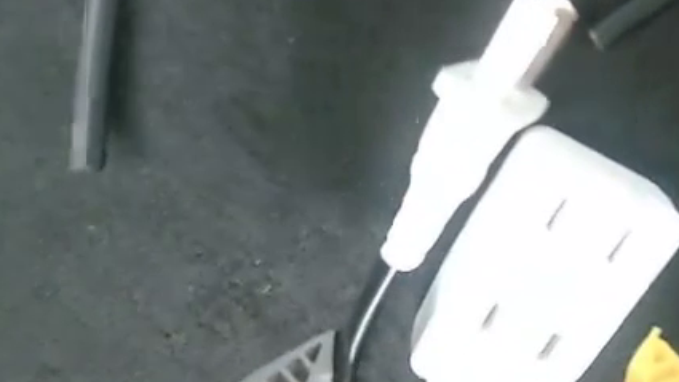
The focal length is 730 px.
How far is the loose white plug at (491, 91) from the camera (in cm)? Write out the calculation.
Physical size ≈ 4.3 cm
Edges: (402, 200), (567, 0)
Size in pixels = √((567 - 402)² + (200 - 0)²) = 259 px
Distance = focal length · physical size / size in pixels = 730 · 4.3 / 259 = 12.1 cm
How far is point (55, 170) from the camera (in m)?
0.134
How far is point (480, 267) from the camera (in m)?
0.122
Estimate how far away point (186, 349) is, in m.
0.150
